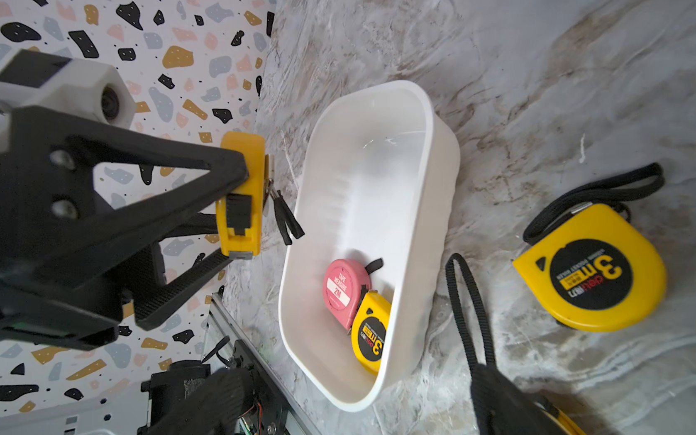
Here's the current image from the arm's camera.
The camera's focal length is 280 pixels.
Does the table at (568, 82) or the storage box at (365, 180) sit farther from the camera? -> storage box
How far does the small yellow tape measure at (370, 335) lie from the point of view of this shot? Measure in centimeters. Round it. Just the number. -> 25
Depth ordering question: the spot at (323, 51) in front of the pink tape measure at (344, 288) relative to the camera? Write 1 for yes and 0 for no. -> 0
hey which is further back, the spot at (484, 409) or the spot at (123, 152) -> spot at (123, 152)
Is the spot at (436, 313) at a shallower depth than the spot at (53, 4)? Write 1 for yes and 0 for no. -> 1
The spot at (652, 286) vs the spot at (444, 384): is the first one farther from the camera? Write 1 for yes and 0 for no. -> 0
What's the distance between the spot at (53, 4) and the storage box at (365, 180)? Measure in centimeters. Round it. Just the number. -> 63
